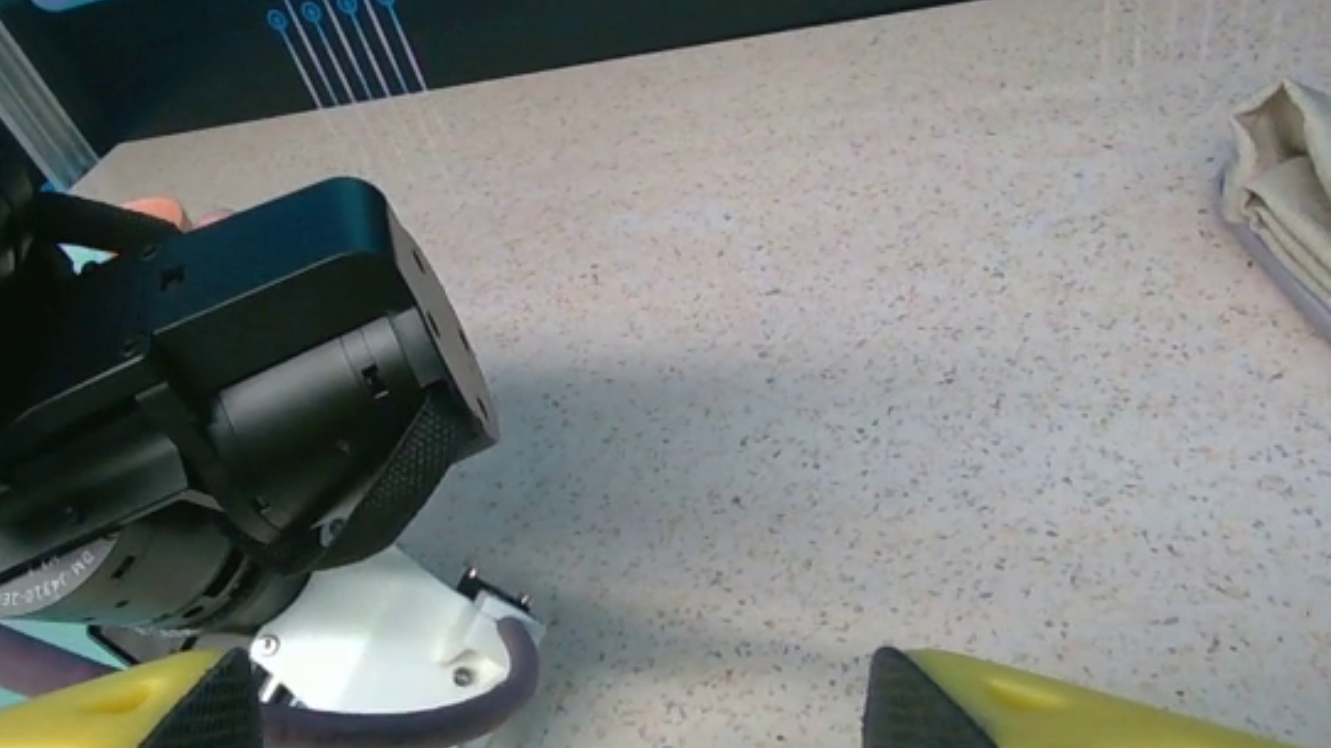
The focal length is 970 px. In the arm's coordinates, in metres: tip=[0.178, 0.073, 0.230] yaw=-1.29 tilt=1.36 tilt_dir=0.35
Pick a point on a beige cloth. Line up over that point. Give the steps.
Beige cloth: pixel (1273, 188)
Going straight down, the gripper lands: below the image
Error right in the image ≈ 0.229 m
Error up in the image ≈ 0.271 m
Image right, in the arm's axes = (cos(yaw), sin(yaw)) = (cos(-1.29), sin(-1.29)) = (0.277, -0.961)
Image up, in the arm's axes = (-sin(yaw), cos(yaw)) = (0.961, 0.277)
Move = error right × image right + error up × image up = 0.229 × (0.277, -0.961) + 0.271 × (0.961, 0.277) = (0.324, -0.145) m
Target = tip + move = (0.178, 0.073) + (0.324, -0.145) = (0.502, -0.072) m
Length of the move = √(0.324² + (-0.145)²) = 0.355 m
Lined up to begin with (within 0.02 m)? 0.355 ≥ 0.02, so no
